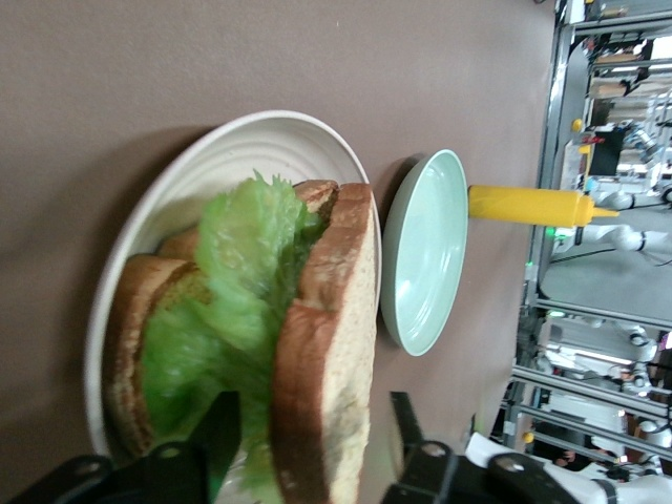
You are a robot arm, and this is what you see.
Prompt: Gripper-to-lettuce seen at x=208, y=347 alignment offset, please. Reply in plain English.
Response: About 0.037 m to the left and 0.031 m up.

Prompt: Along the approach vector, what's the offset from the TCP to the plate seen at x=425, y=226? Reply in plain English.
Response: Roughly 0.271 m.

Prompt: Is the plate seen at x=425, y=226 sitting left or right of the fingertips? Reply in plain English.
Response: right

